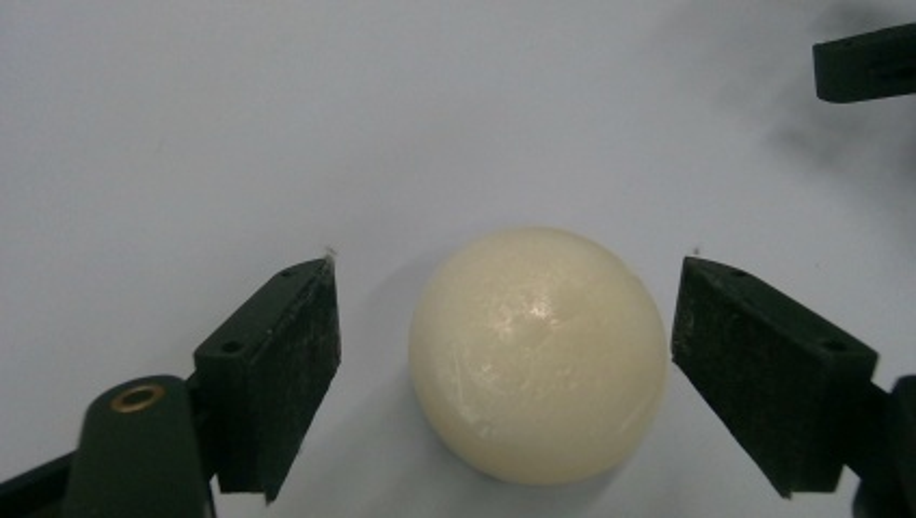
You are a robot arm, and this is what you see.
<question>check: width of the cream-coloured ball < 4 cm? Write 1 for yes and 0 for no.</question>
<answer>0</answer>
